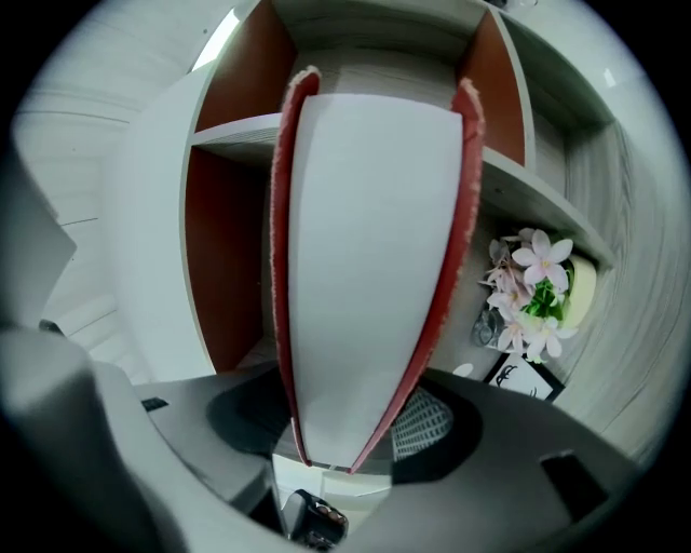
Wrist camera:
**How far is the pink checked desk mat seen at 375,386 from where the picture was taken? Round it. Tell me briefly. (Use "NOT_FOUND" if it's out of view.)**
NOT_FOUND

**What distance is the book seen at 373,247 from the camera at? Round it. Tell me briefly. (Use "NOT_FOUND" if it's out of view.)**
Maybe 2 inches.

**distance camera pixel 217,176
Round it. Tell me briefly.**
Pixel 217,176 sits about 5 inches away.

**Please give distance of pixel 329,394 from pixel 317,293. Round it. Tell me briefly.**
Just about 2 inches.

